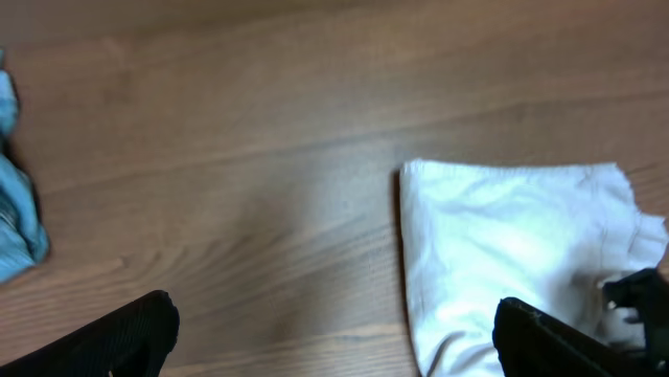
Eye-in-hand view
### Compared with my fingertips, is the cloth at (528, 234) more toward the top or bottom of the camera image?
top

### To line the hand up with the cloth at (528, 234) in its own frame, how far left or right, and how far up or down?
right by 8.9 in and down by 5.9 in

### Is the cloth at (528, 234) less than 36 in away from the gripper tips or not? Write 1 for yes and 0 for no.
1

